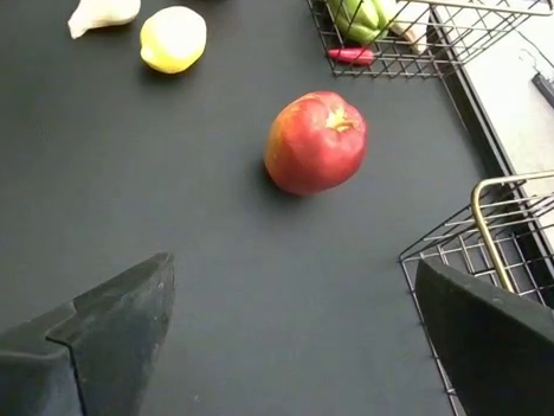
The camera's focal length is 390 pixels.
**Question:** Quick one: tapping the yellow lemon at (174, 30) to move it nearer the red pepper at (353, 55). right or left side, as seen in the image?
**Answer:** left

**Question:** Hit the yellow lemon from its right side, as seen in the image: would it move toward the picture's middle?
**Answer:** no

